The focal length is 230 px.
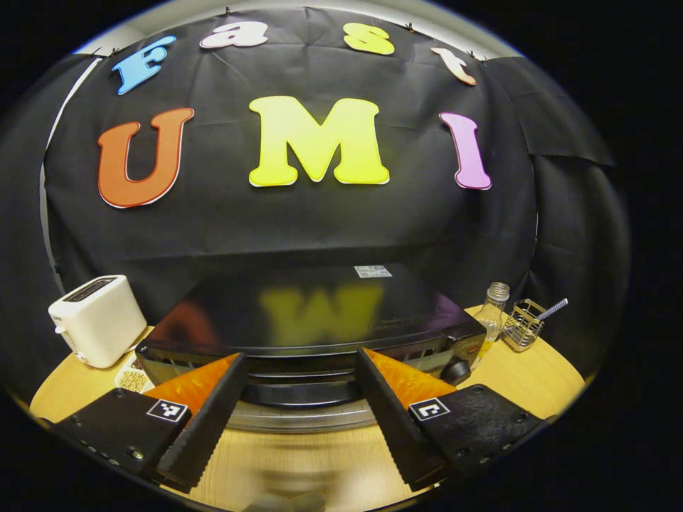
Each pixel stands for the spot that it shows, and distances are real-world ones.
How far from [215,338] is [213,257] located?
349mm

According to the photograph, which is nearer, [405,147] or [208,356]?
[208,356]

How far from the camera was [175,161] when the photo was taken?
378 mm

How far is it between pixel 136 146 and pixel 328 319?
0.632m

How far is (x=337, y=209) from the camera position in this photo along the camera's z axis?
0.506 meters

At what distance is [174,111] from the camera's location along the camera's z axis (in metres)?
0.337

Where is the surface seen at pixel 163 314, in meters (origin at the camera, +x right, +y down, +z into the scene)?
(-0.438, 0.169, 0.423)

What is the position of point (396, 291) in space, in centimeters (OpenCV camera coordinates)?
(6.4, 4.5, 25.3)

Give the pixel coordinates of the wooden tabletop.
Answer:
(533,384)

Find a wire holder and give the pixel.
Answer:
(523, 324)

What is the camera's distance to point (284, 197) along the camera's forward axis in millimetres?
472

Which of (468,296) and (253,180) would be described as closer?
(253,180)

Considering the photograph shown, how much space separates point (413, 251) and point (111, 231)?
0.781 metres

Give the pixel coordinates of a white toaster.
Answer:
[96,329]

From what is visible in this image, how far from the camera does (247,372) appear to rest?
0.133 metres

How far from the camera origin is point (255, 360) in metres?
0.138

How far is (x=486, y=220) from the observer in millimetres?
615

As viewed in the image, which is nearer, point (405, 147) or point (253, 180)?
point (253, 180)

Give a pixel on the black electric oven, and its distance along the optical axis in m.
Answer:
(306,320), 0.191 m

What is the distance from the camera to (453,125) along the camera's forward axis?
525 millimetres

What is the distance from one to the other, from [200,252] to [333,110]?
504 mm

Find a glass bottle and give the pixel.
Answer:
(494, 311)
